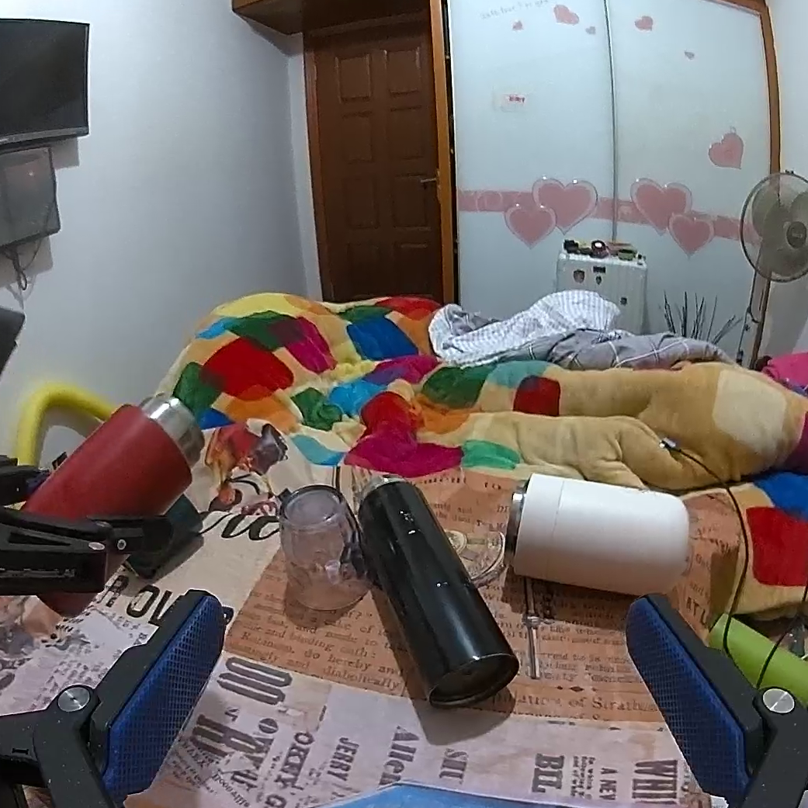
**Question:** Because of the white cup, which side of the frame is the safe lane, right or left?
**Answer:** Left.

**Question:** Which side of the green bottle located at (766, 657), right or left from the camera's view, can a gripper come in from sideways with no risk of bumping the black flask?
**Answer:** Right.

**Question:** Say someone nudges the white cup straight toward the middle of the picture. Would it slide left or right?
**Answer:** Left.

**Question:** If the arm swaps the places of the black flask and the green bottle located at (766, 657), which way does the black flask travel in the image, left or right?
**Answer:** Right.

